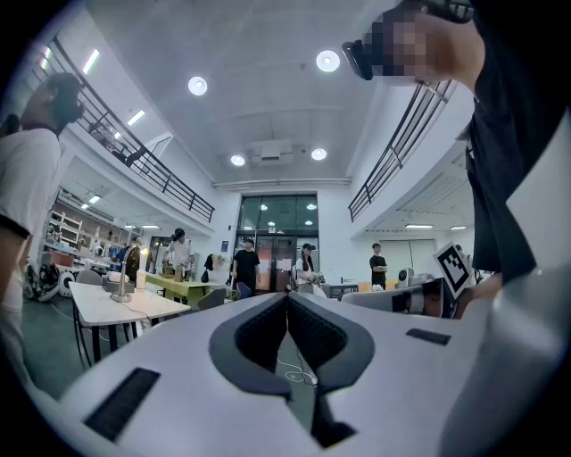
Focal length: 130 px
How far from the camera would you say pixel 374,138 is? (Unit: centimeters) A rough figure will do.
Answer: 306 cm.
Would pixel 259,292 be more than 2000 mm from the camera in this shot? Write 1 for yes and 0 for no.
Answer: 1
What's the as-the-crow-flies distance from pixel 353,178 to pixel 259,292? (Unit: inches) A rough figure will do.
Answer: I'd say 227 in.
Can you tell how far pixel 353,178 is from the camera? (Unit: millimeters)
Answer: That's 4869 mm.
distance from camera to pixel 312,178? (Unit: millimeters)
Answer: About 5380 mm.
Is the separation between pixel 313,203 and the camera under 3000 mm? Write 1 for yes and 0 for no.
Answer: 0
